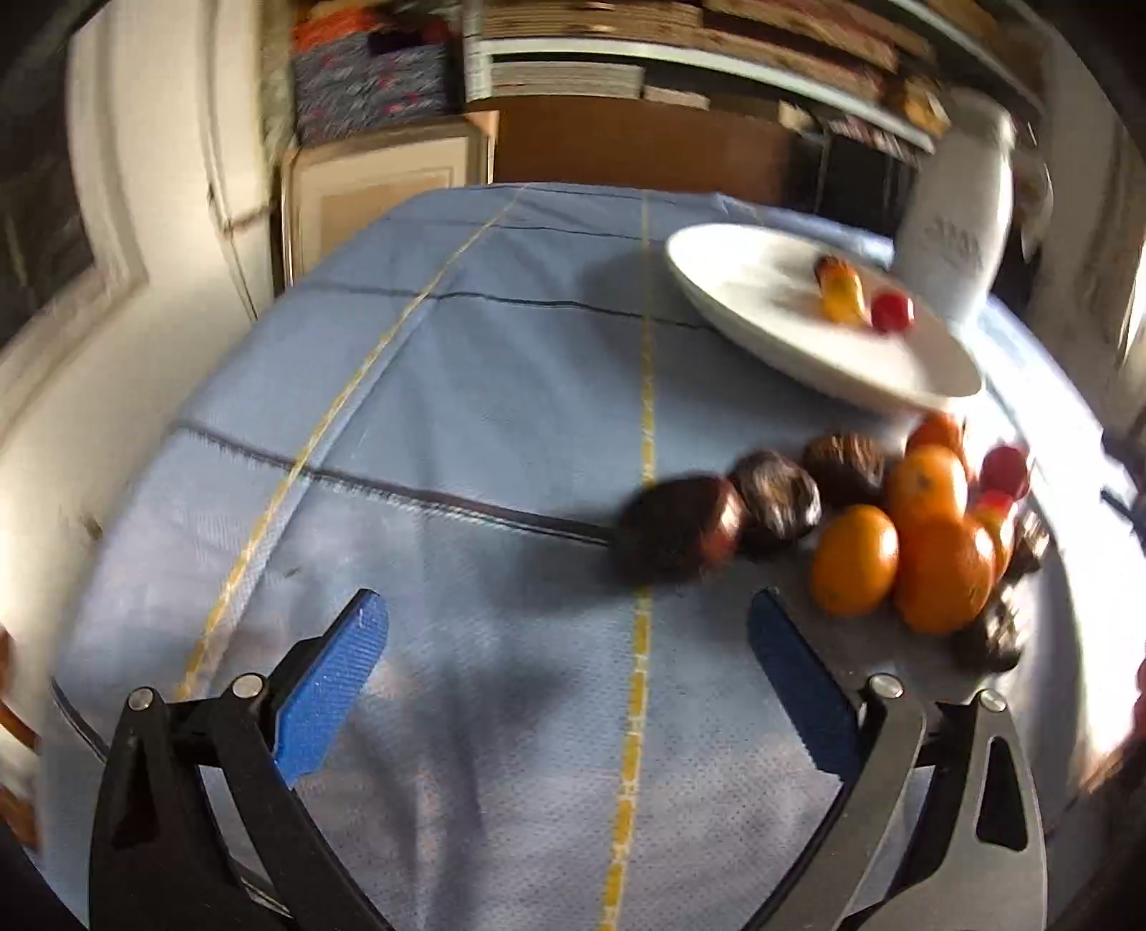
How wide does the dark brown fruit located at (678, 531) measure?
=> approx. 0.044 meters
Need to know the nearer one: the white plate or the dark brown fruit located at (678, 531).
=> the dark brown fruit
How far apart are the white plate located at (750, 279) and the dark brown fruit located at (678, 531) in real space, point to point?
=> approx. 0.278 meters
